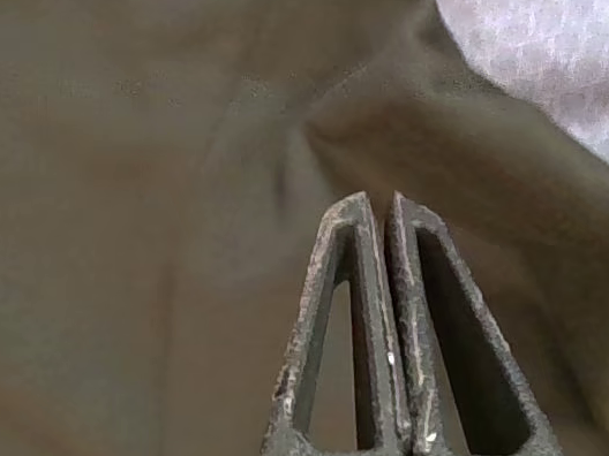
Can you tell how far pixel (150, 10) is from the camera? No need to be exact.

Around 0.18 m.

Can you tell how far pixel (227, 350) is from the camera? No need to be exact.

Around 0.18 m.

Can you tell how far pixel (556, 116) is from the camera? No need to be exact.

Around 0.18 m.

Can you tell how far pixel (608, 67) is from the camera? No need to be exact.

Around 0.18 m.

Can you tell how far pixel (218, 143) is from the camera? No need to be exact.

Around 0.18 m.

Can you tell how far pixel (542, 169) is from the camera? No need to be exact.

Around 0.16 m.

